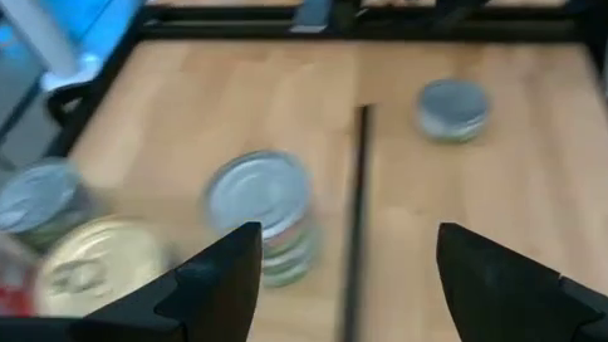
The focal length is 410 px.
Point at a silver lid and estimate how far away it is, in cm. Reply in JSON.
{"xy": [260, 190], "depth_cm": 33.0}
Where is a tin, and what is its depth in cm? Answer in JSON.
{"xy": [109, 255], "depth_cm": 26.8}
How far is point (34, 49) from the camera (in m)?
1.976
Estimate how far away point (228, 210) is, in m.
0.321
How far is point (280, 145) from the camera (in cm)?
53.5
